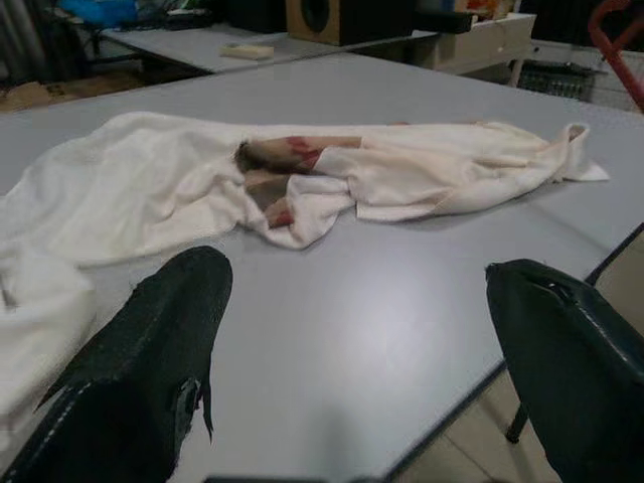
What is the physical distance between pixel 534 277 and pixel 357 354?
16.0cm

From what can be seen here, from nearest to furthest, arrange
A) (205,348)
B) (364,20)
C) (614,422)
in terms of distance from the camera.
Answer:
(614,422) → (205,348) → (364,20)

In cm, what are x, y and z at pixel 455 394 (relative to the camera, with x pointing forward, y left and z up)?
(21.0, -6.7, -7.7)

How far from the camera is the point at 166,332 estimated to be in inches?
2.59

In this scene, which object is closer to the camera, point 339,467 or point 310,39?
point 339,467

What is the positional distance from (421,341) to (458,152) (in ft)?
0.79

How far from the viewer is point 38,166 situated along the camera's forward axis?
40.8cm

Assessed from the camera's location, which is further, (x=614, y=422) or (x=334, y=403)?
(x=334, y=403)

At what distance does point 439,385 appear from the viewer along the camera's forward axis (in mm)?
214

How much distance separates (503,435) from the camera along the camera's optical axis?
964mm

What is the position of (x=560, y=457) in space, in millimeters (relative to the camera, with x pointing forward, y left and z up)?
(72, -42, -37)

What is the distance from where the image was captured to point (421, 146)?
0.41m

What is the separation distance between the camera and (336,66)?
82.1cm

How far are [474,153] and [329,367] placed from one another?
0.29 m

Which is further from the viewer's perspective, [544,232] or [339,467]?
[544,232]

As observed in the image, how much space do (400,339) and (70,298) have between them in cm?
17.5

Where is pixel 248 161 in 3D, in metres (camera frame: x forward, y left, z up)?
(0.395, 0.075, 0.083)

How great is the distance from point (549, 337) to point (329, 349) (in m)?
0.17

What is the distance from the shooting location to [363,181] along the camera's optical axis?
1.183 ft

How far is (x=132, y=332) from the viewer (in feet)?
0.21

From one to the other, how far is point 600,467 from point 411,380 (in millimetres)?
158

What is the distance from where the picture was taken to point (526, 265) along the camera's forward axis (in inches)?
3.51

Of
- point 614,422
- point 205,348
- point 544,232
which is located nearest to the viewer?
point 614,422
